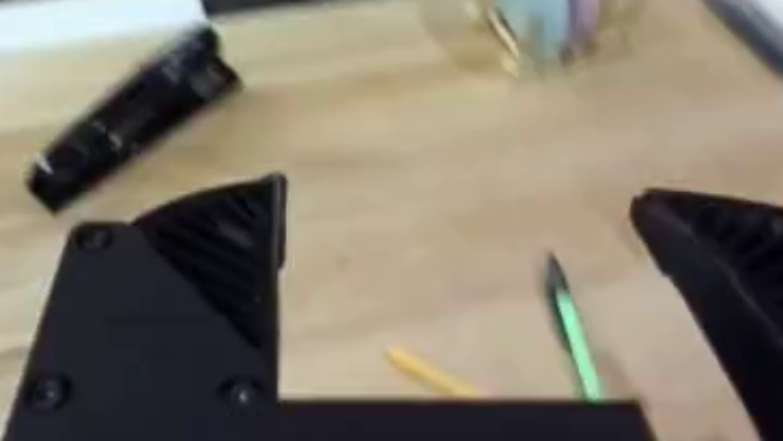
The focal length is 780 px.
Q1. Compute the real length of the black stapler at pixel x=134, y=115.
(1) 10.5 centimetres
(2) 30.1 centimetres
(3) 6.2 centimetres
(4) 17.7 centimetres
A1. 4

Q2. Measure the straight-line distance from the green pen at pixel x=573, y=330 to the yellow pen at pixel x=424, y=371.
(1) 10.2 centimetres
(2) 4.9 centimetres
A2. 1

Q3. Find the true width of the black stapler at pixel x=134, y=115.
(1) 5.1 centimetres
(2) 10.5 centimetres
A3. 1

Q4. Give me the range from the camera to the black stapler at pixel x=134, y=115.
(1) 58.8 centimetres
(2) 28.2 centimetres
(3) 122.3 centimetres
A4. 1

